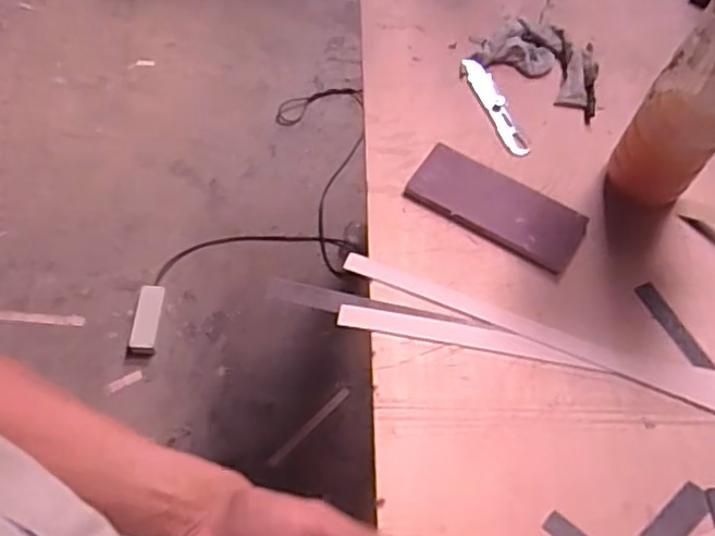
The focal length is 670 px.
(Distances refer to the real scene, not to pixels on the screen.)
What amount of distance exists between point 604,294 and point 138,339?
42.92 inches

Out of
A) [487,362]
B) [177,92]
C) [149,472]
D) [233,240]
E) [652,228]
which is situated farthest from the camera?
[177,92]

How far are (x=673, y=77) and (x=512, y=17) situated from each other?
0.285 m

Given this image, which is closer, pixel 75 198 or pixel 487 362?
pixel 487 362

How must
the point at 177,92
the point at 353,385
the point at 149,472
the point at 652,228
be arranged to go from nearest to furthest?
the point at 149,472, the point at 652,228, the point at 353,385, the point at 177,92

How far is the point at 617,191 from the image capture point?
2.435ft

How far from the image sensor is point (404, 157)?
76.6 centimetres

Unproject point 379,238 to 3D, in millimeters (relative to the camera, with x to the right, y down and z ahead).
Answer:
(22, -31, 704)

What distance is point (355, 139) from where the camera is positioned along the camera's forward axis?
1810 millimetres

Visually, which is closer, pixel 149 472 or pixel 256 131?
pixel 149 472

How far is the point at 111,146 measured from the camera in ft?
5.820

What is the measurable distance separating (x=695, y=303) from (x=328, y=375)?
36.20 inches

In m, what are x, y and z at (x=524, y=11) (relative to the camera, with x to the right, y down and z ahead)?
(0.216, -0.335, 0.877)

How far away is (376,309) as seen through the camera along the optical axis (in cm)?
66.4

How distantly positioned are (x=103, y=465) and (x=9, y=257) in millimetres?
1409

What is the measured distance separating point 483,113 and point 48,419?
0.596 meters

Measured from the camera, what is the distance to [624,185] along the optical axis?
0.735 meters

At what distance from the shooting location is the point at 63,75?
1.870 metres

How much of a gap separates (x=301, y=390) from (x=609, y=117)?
0.910 m

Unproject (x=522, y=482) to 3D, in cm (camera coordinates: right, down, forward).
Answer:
(14.3, 18.5, 59.6)

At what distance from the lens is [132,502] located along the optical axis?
1.250 feet

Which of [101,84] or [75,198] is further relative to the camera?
[101,84]

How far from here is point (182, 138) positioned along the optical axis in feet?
5.827
